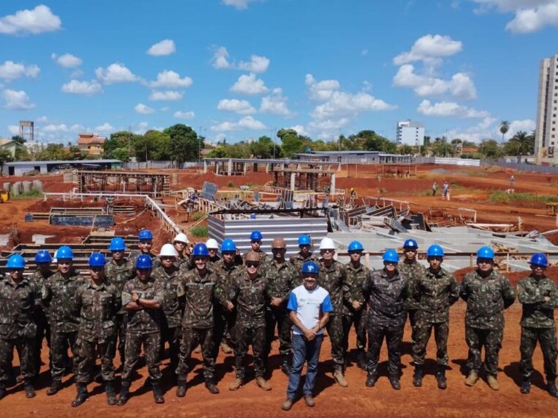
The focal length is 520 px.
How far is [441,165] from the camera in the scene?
245 ft

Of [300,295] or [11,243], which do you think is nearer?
[300,295]

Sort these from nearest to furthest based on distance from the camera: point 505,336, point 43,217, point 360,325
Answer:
point 360,325 → point 505,336 → point 43,217

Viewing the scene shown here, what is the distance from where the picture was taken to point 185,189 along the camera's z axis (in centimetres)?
4380

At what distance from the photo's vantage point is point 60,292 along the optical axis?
246 inches

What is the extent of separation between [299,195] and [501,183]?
30.9 metres

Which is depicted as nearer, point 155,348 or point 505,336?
point 155,348

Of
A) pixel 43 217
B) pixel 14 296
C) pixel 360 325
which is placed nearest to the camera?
pixel 14 296

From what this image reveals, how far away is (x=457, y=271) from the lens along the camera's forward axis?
1391 centimetres

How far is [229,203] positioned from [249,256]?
20.0m

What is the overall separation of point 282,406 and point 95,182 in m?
39.3

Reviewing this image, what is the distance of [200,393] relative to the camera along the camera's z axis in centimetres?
655

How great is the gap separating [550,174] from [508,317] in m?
60.9

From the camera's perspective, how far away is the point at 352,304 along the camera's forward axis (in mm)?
7121

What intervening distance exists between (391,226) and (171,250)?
52.5 feet

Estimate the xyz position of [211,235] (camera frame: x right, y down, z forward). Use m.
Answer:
(-1.85, 0.73, 14.05)

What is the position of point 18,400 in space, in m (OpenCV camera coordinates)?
(-3.21, 2.36, 6.16)

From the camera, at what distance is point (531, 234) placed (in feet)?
67.7

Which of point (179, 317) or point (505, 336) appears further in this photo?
point (505, 336)

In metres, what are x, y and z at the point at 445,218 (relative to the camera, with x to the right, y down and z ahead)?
(9.14, 0.50, 28.99)

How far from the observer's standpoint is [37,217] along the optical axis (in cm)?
2708

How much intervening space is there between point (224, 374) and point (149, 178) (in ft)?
122

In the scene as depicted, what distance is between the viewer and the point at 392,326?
6.80 m
